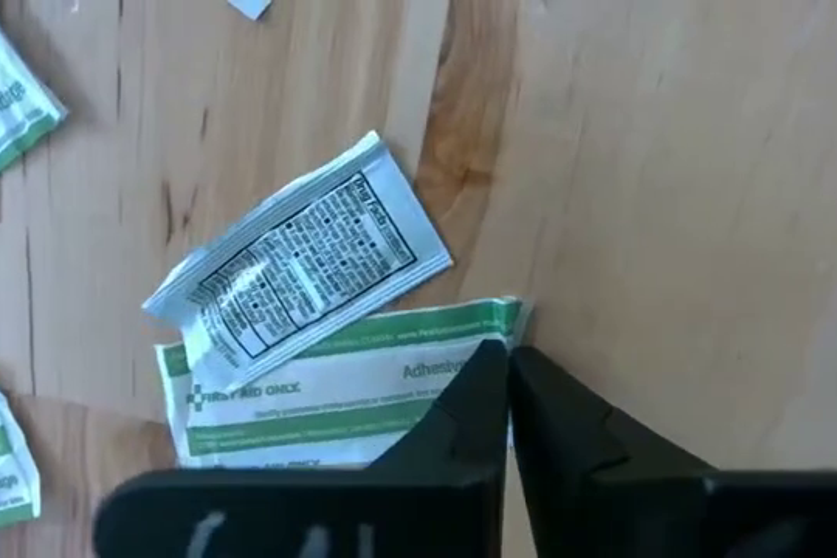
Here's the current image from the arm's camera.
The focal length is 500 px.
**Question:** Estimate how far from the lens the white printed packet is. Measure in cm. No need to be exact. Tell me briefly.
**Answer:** Estimated at 10 cm.

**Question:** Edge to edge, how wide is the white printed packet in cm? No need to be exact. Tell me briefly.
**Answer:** 3 cm

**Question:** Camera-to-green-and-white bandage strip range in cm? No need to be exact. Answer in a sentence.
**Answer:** I'd say 10 cm.

